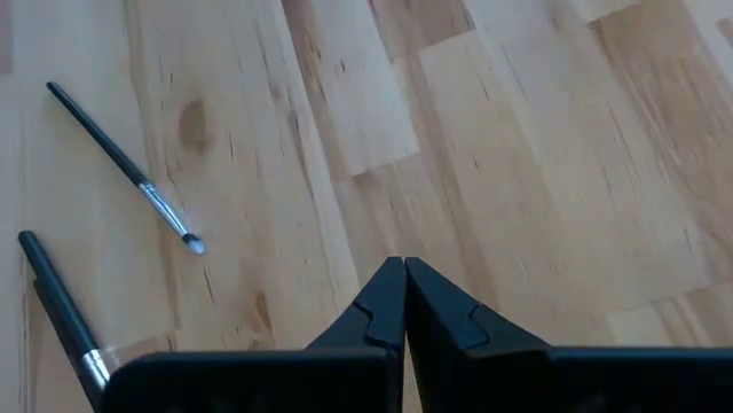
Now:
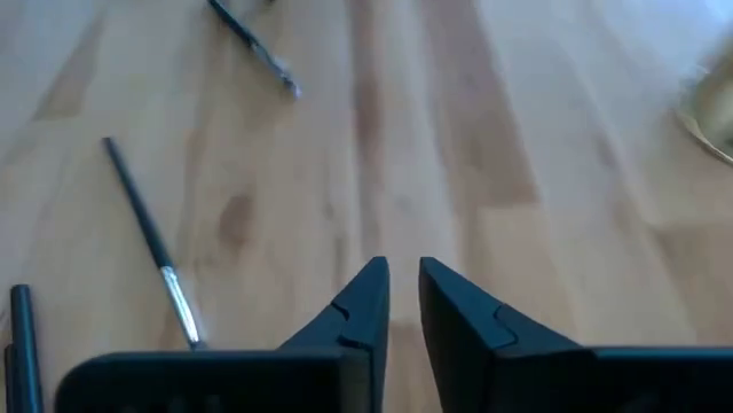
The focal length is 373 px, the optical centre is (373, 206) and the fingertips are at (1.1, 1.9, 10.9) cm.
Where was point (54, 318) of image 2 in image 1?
[64, 252]
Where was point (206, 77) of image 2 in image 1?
out of view
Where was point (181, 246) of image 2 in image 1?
[151, 160]
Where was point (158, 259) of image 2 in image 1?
[133, 179]
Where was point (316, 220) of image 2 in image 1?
[266, 103]
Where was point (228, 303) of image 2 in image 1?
[206, 197]
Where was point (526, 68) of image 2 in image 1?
out of view
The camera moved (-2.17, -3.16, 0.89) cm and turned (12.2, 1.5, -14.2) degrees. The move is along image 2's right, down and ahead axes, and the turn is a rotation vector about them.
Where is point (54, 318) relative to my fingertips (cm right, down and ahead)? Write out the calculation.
In image 1: (64, 252)
Lens distortion: small
Corrected for the turn = (64, 252) rotated by (-12.2, -1.5, 14.2) degrees = (26, 253)
Parallax in y = 253 - 318 = -65 px
Pixels from centre = 253 - 206 = 47 px
Depth = (focal length × move down - pixels from centre × move ahead) / parallax = (373 × (-3.16) - 47 × 0.89) / (-65) = (-1178.68 - 41.83) / (-65) = -1220.51 / (-65) = 18.8 cm
Right of the camera ≈ -16.3 cm
Down from the camera ≈ 5.7 cm
Offset = (right, down, depth) - fingertips = (-16.3, 5.7, 18.8) - (1.1, 1.9, 10.9) = (-17.4, 3.8, 7.9) cm
Between the fingers? no
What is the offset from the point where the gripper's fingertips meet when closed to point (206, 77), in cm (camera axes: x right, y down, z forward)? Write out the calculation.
In image 1: out of view, so can't triangulate
Depth ≈ 24.4 cm
Right of the camera = (x - centre x) × depth / focal length = (206 - 373) × 24.4 / 373 = -10.9 cm
Down from the camera = (y - centre y) × depth / focal length = (77 - 206) × 24.4 / 373 = -8.4 cm
Offset = (right, down, depth) - fingertips = (-10.9, -8.4, 24.4) - (1.1, 1.9, 10.9) = (-12.0, -10.3, 13.5) cm
Between the fingers? no
